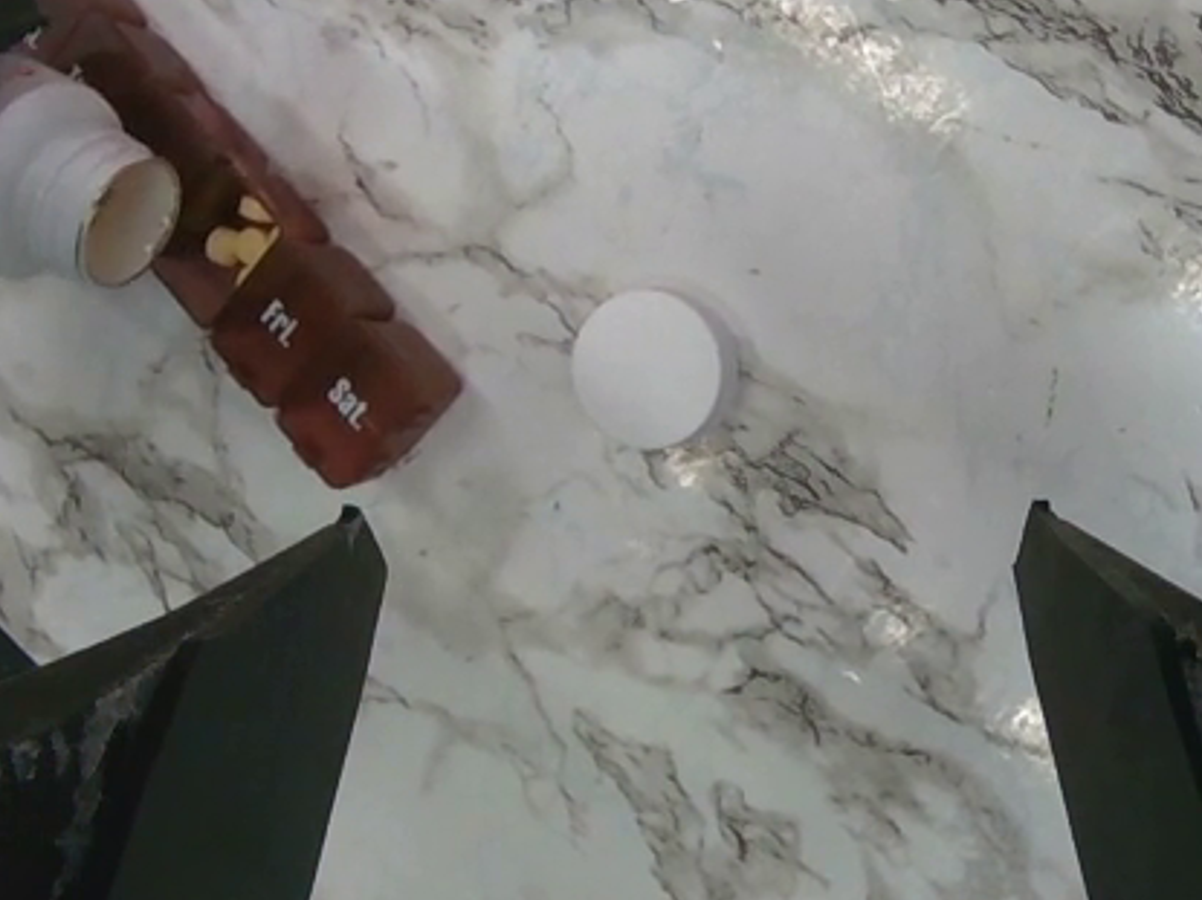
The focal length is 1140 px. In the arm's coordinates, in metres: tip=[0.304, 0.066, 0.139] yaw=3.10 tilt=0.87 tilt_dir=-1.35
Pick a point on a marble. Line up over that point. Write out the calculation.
Marble: pixel (838, 21)
Spot straight below the gripper: (869, 462)
Error right in the image ~ -0.006 m
Error up in the image ~ 0.103 m
Image right, in the arm's axes = (cos(yaw), sin(yaw)) = (cos(3.10), sin(3.10)) = (-0.999, 0.042)
Image up, in the arm's axes = (-sin(yaw), cos(yaw)) = (-0.042, -0.999)
Move = error right * image right + error up * image up = -0.006 * (-0.999, 0.042) + 0.103 * (-0.042, -0.999) = (0.002, -0.103) m
New position = tip + move = (0.304, 0.066) + (0.002, -0.103) = (0.306, -0.037) m
Distance to move = sqrt(0.002**2 + (-0.103)**2) = 0.103 m
Lined up before moving (within 0.02 m)? 0.103 >= 0.02, so no
